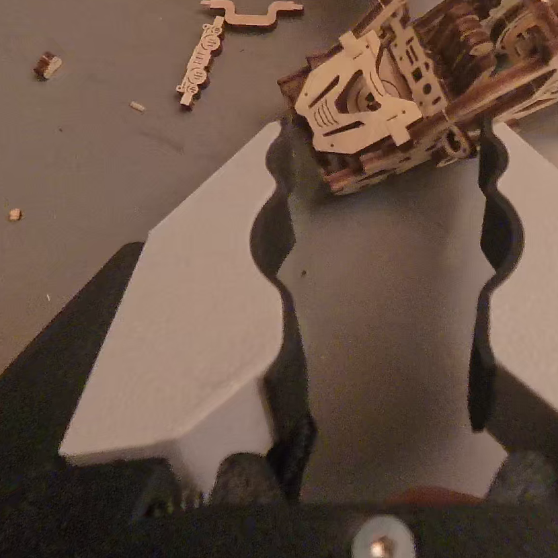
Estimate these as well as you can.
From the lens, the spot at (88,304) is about 8.8 centimeters away.
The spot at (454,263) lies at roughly 15.2 centimeters from the camera.
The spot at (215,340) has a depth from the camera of 8.0 centimeters.
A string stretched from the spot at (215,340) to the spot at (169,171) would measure 10.2 centimeters.
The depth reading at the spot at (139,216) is 16.9 centimeters.
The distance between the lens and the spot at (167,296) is 8.7 centimeters.
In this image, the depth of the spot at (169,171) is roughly 17.0 centimeters.
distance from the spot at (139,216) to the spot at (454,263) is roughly 9.3 centimeters
